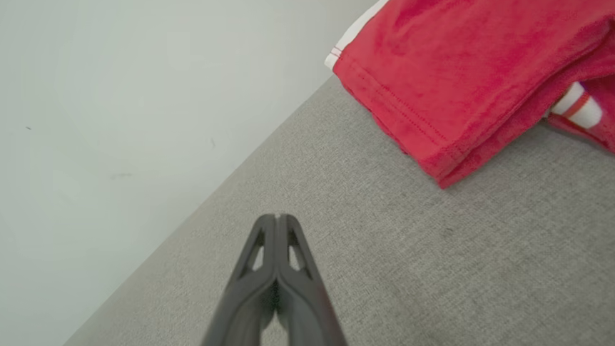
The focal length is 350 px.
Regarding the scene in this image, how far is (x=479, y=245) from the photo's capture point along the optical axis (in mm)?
175

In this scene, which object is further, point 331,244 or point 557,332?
point 331,244

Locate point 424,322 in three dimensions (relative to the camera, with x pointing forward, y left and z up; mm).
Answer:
(169, -55, -70)

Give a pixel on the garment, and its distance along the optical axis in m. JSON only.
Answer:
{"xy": [510, 31], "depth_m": 0.176}

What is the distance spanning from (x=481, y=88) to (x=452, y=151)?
0.036m

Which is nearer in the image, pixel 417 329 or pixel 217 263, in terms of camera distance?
pixel 417 329

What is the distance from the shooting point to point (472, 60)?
0.607 ft

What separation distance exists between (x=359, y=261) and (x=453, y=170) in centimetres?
7.4

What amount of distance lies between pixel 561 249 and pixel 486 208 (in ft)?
0.121

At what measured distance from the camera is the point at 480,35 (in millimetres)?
186

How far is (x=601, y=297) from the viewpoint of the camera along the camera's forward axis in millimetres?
136

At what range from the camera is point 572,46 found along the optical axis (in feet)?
0.459

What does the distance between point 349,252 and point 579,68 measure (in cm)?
14.4

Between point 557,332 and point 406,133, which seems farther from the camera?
point 406,133

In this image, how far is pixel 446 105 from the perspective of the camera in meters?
0.184

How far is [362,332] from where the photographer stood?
0.604 feet

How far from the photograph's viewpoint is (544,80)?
5.79 inches

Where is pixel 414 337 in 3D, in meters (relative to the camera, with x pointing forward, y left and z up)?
(0.167, -0.049, -0.077)
